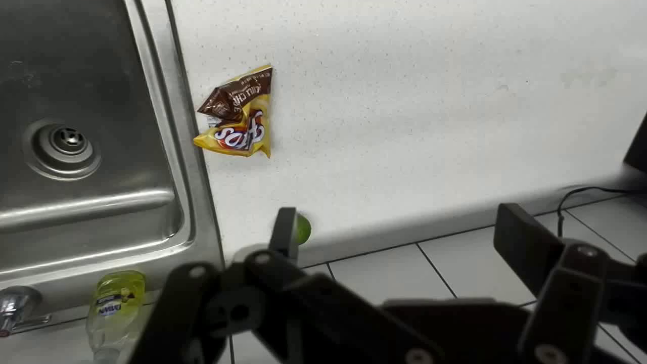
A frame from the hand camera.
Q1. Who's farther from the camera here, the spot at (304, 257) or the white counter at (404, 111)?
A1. the spot at (304, 257)

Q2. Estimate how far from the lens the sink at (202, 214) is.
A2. 23.8 in

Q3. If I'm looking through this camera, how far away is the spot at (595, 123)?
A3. 30.2 in

